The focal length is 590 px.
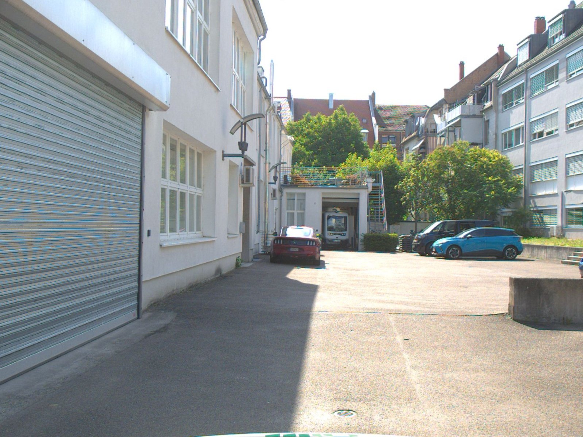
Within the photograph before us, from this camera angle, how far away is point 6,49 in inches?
207

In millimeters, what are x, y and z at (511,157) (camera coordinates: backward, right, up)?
(-46631, 17271, 4611)

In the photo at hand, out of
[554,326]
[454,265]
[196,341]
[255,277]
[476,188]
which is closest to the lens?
[196,341]

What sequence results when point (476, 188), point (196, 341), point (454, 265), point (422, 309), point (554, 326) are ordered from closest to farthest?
point (196, 341), point (554, 326), point (422, 309), point (454, 265), point (476, 188)

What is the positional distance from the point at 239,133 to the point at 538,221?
99.6 ft

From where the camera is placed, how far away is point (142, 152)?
912cm

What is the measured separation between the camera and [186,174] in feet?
43.8

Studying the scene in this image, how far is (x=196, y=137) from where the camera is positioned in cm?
1273

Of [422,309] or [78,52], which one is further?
[422,309]

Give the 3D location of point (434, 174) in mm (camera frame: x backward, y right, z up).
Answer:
(-44336, 10723, 3145)

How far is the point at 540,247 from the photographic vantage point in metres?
29.5

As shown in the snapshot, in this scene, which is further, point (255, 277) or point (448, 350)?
point (255, 277)

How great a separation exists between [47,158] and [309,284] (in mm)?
8551

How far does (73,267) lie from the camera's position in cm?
671

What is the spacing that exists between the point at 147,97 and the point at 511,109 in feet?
142

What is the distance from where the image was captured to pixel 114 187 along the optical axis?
26.4 ft

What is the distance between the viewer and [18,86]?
17.9ft

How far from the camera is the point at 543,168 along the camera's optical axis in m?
41.3

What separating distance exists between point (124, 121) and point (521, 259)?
2310 centimetres

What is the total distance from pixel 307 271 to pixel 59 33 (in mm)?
12829

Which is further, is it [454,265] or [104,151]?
[454,265]

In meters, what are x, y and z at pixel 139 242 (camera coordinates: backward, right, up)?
(-9.11, -2.37, -0.35)

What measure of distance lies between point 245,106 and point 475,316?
14102 mm
